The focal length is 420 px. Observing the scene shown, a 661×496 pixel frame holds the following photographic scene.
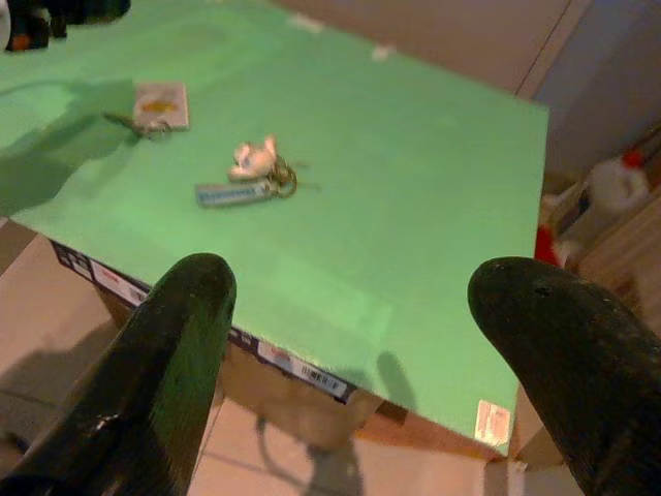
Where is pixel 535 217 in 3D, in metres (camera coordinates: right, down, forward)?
(0.213, -0.029, 0.431)

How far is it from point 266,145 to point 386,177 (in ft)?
0.412

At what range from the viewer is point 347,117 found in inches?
18.66

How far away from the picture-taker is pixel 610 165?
952mm

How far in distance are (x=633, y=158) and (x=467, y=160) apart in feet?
2.331

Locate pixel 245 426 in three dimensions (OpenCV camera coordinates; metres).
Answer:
(-0.160, 0.340, 0.785)

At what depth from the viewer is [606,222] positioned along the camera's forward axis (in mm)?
928

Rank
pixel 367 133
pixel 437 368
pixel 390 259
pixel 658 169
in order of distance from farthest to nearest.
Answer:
pixel 658 169, pixel 367 133, pixel 390 259, pixel 437 368

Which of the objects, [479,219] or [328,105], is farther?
[328,105]

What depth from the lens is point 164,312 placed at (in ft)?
0.237

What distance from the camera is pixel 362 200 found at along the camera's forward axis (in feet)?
1.309

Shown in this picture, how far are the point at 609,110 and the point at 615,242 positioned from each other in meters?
0.322

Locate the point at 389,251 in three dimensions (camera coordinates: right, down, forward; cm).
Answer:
(5.3, 0.5, 37.0)

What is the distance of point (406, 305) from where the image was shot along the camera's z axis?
0.341m

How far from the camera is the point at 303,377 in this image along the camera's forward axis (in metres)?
0.329

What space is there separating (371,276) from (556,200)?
97.0 cm

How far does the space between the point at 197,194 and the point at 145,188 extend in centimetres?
4.8

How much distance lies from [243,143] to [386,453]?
644mm

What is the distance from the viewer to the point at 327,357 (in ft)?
0.999

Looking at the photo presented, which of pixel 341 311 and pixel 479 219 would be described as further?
pixel 479 219

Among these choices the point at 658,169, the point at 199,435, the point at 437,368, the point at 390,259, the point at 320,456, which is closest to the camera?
the point at 199,435

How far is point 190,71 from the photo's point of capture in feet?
1.565

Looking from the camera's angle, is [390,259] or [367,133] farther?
[367,133]
